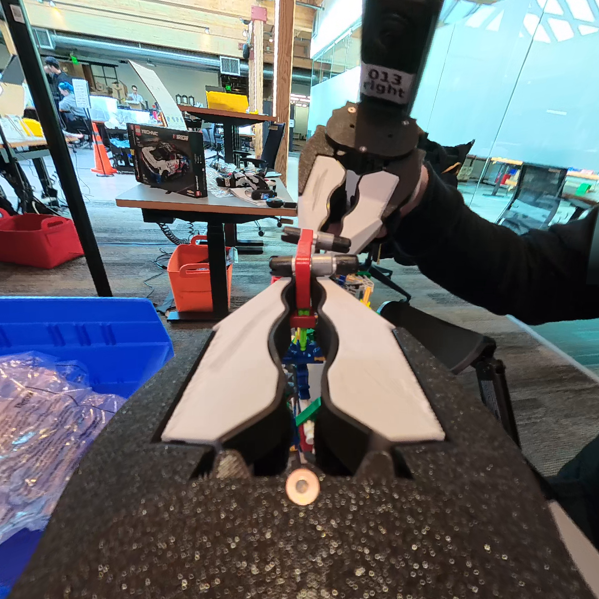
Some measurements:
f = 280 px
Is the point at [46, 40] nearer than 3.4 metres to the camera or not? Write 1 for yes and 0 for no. 0
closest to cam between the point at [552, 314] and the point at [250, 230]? The point at [552, 314]
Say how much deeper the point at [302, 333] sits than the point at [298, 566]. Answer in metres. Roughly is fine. Around 0.11 metres
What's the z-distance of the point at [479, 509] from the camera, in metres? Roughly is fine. Around 0.05 metres
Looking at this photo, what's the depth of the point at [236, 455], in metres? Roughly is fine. Around 0.06 metres
